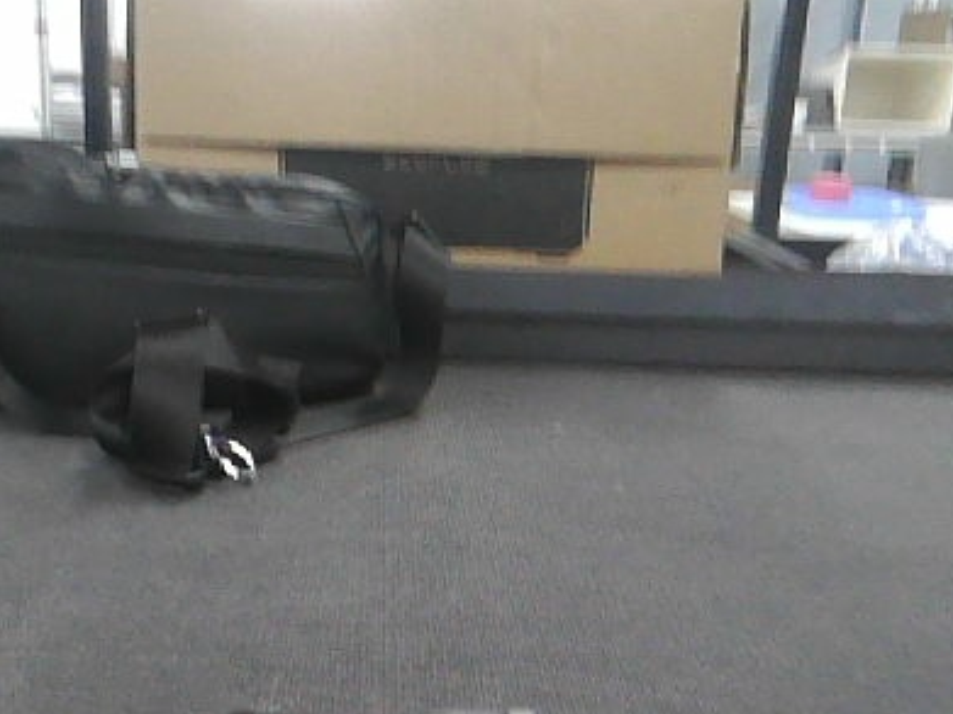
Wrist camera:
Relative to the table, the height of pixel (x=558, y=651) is 0.0 cm.
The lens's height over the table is 23.5 cm.
